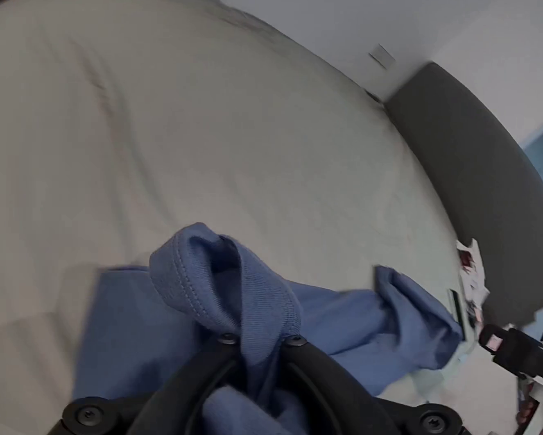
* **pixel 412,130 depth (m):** 1.128
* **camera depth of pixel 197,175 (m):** 0.227
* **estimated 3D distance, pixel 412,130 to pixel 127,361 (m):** 1.487
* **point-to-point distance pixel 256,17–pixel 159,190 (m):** 1.223
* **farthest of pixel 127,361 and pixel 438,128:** pixel 438,128
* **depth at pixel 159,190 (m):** 0.194
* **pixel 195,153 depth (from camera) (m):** 0.241
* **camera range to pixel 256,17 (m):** 0.903
